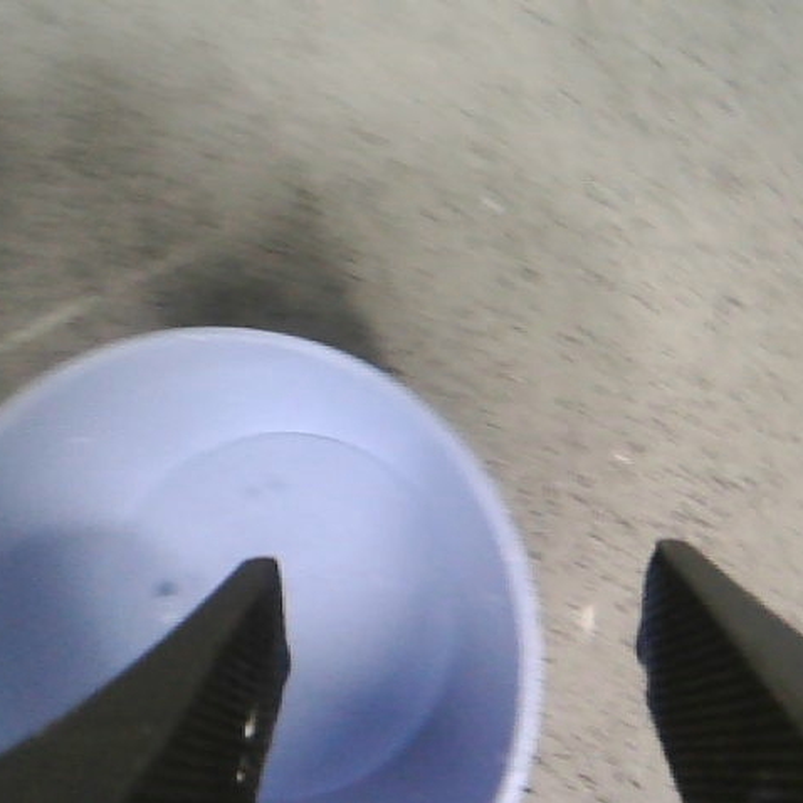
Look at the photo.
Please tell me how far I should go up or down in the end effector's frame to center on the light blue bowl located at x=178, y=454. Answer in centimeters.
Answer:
3.5 cm down
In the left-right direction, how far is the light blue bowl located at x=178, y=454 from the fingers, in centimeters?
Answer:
8.5 cm left
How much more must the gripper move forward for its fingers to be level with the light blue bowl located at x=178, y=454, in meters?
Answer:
Approx. 0.127 m
